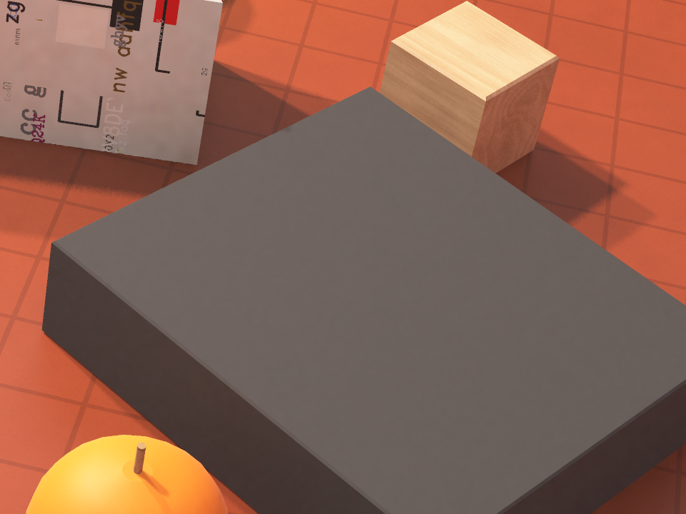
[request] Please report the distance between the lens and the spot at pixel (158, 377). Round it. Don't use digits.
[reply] seventy centimetres
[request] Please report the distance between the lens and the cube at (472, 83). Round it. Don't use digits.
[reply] eighty-one centimetres
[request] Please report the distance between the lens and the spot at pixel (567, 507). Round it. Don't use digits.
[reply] sixty-nine centimetres
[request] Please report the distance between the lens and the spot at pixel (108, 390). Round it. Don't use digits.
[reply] seventy-two centimetres
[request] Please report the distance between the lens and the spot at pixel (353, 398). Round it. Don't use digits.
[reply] sixty-eight centimetres
